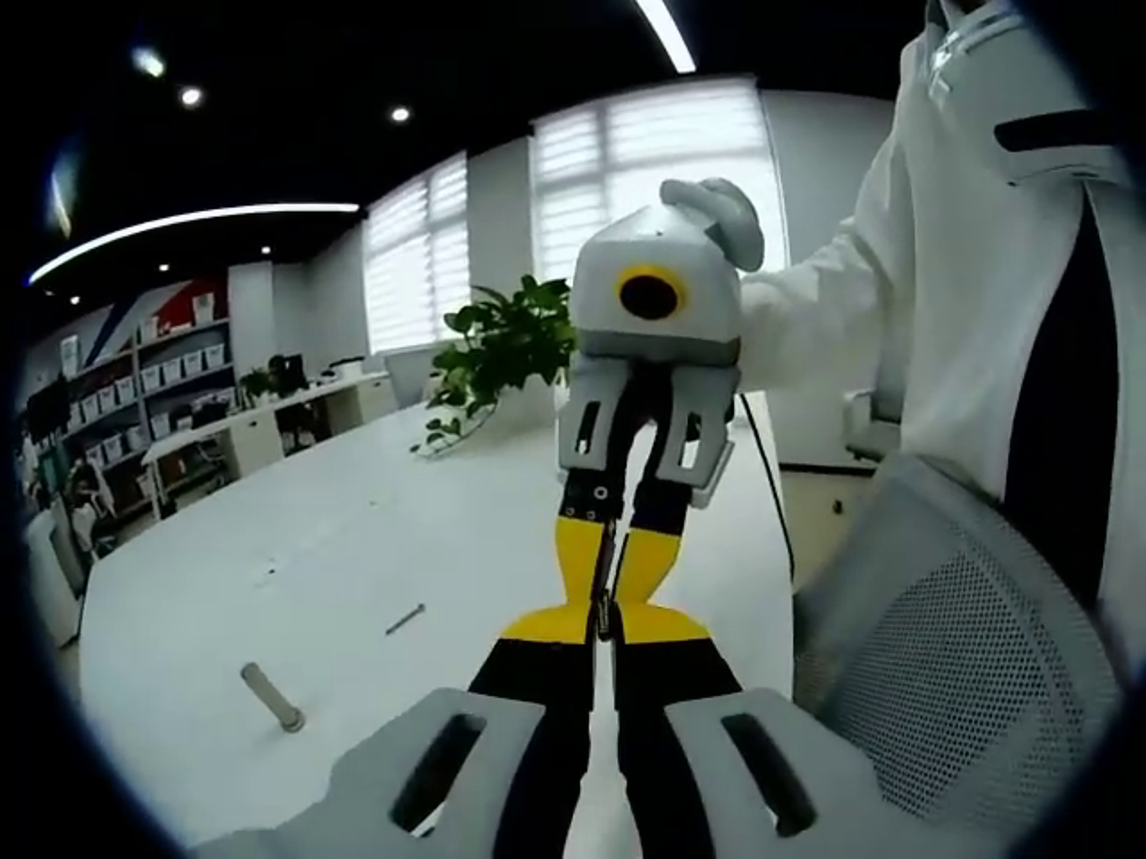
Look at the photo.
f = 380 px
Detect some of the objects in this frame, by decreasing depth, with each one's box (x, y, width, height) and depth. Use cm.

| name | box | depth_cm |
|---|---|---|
| white window blind | [363, 154, 106, 199] | 309.1 |
| white window blind | [532, 79, 254, 200] | 220.0 |
| green potted plant | [412, 276, 163, 179] | 76.1 |

